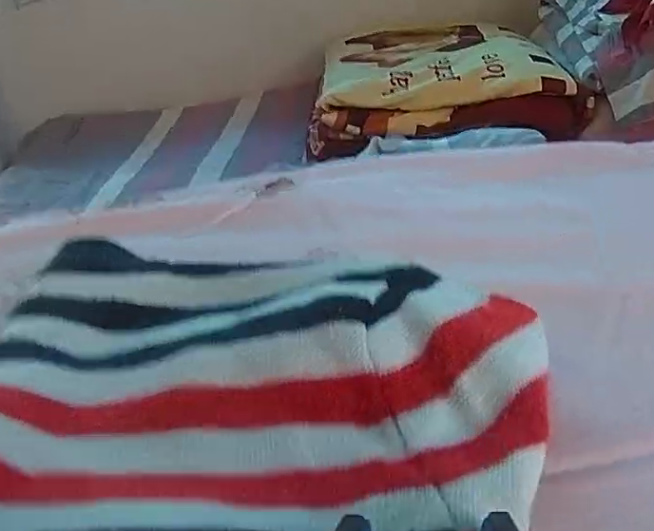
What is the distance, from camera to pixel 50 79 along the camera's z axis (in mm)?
1830

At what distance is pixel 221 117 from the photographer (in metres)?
1.654

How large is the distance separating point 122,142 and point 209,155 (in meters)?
0.304

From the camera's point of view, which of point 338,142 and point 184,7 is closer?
point 338,142

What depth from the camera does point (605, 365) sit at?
0.858ft

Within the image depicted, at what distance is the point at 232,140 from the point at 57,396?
129.6 centimetres

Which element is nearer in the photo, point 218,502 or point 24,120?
point 218,502

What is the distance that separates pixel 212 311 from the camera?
0.274 meters

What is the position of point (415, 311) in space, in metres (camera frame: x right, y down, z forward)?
(0.030, 0.015, 0.237)

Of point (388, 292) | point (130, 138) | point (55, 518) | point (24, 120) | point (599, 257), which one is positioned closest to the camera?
point (55, 518)

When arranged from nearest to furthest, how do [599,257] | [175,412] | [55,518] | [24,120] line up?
[55,518] < [175,412] < [599,257] < [24,120]

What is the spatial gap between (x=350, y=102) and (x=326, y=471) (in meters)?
1.081

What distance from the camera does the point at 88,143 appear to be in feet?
5.363

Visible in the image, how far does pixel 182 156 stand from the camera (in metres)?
1.447

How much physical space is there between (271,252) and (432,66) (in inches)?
40.99

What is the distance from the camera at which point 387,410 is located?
0.204m

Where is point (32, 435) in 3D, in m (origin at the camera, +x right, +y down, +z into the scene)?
(-0.098, 0.052, 0.214)

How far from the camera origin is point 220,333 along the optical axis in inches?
9.98

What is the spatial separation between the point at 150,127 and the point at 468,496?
1.621 m

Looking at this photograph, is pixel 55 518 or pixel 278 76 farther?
pixel 278 76

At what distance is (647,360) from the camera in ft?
0.853

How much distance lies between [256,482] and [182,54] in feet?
5.775

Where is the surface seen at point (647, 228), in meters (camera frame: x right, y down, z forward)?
(0.170, -0.023, 0.352)
